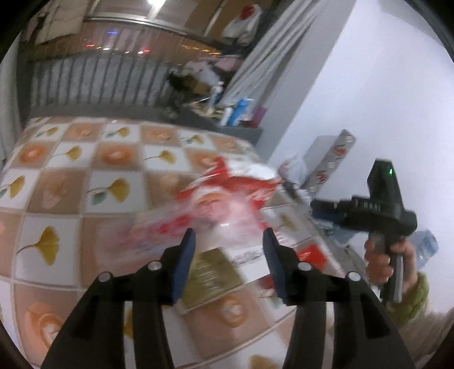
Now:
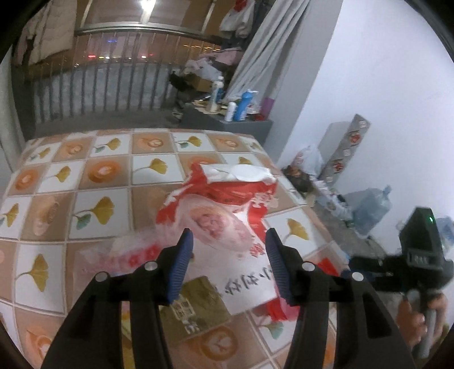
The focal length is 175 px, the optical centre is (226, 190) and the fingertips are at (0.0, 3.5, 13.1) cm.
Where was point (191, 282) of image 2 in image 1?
[208, 252]
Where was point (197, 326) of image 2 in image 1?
[214, 290]
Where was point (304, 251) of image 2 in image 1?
[294, 240]
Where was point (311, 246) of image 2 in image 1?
[299, 236]
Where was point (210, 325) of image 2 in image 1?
[223, 291]
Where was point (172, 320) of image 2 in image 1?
[192, 282]
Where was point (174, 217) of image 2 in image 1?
[190, 201]
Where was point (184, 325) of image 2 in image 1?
[205, 288]
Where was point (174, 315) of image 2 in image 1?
[195, 277]
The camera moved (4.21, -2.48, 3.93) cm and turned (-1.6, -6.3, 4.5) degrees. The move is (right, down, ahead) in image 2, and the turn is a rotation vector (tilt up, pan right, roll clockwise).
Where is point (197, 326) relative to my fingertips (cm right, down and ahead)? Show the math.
Match in image 1: (214, 290)
Lens distortion: too large to triangulate
Estimated depth ≈ 11.5 cm
Right of the camera ≈ -2.5 cm
Down from the camera ≈ 11.6 cm
Offset = (right, down, depth) − fingertips = (-2.5, 11.6, 11.5) − (0.0, 3.5, 13.1) = (-2.5, 8.1, -1.6) cm
Between the fingers? no
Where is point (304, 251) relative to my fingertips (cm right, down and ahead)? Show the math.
Match in image 1: (294, 240)
Lens distortion: too large to triangulate
Estimated depth ≈ 25.3 cm
Right of the camera ≈ 12.6 cm
Down from the camera ≈ 9.9 cm
Offset = (right, down, depth) − fingertips = (12.6, 9.9, 25.3) − (0.0, 3.5, 13.1) = (12.6, 6.4, 12.2) cm
Between the fingers? no
